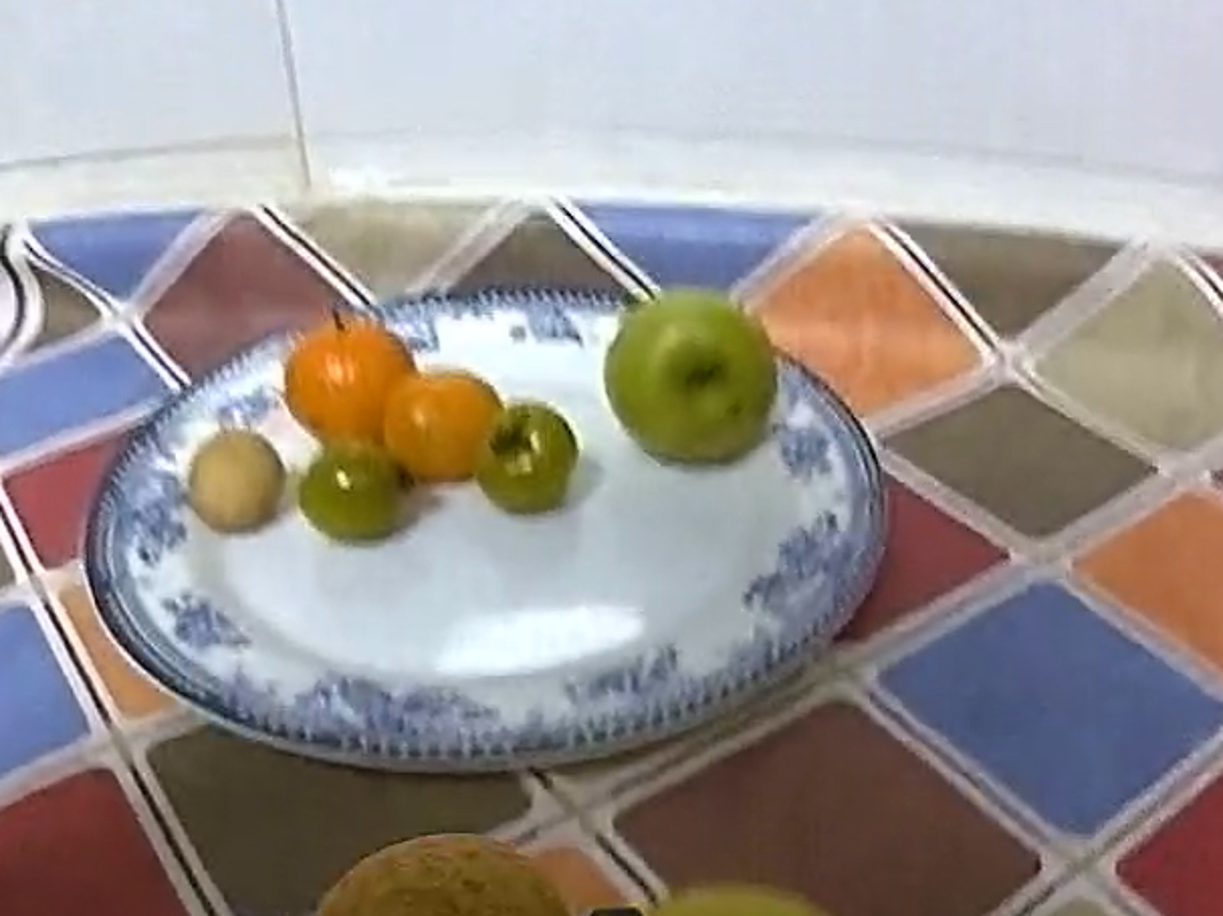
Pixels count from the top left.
> Does the green apple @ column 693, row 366 exceed the width that fits between gripper fingers opened to 3 cm? Return JSON.
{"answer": true}
> Determine whether the green apple is down or up from the blue-and-white plate @ column 479, row 638 in the image. Return JSON.
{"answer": "up"}
> What horizontal direction, left or right, takes the green apple to the blue-and-white plate @ column 479, row 638 in this picture? Return JSON.
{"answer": "left"}
